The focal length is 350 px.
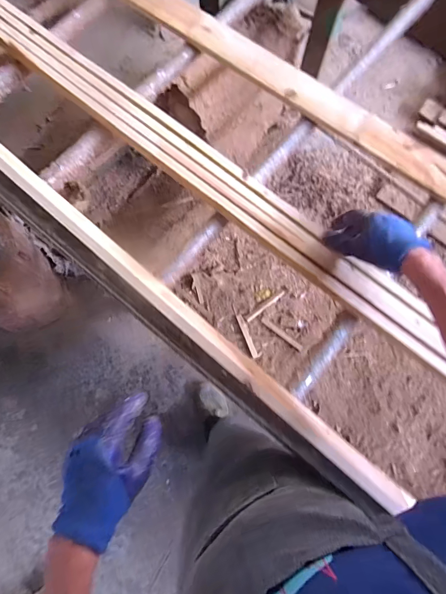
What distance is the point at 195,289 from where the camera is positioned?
1.48m

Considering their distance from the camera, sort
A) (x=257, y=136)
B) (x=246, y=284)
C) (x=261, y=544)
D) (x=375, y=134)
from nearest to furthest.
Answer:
(x=261, y=544)
(x=375, y=134)
(x=257, y=136)
(x=246, y=284)

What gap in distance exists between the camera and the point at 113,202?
5.190ft

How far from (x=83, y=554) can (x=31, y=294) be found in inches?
43.62

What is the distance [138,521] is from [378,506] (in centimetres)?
112.4

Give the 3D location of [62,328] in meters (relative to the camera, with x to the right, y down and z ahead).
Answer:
(-0.640, 0.124, 1.407)

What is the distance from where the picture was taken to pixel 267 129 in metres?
1.44

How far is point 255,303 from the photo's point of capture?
4.842 ft

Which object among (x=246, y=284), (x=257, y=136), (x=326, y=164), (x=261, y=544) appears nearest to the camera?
(x=261, y=544)

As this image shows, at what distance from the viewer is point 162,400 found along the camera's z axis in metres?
1.39

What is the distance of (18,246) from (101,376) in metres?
0.59

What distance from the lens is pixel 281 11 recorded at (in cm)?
113.1

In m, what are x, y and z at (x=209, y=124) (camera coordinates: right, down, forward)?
(-0.043, -0.564, 1.149)

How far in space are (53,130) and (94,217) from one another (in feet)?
1.83

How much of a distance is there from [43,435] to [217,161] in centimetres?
125.6

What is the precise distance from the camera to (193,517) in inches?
34.70

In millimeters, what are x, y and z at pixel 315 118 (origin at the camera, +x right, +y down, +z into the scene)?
(188, -365, 719)

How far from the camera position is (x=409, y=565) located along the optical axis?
252 mm

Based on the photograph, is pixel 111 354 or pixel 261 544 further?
pixel 111 354

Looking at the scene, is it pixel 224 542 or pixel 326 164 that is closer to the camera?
pixel 224 542

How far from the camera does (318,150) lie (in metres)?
1.74

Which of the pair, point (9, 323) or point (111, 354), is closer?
point (9, 323)

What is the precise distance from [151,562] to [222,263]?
1170 millimetres
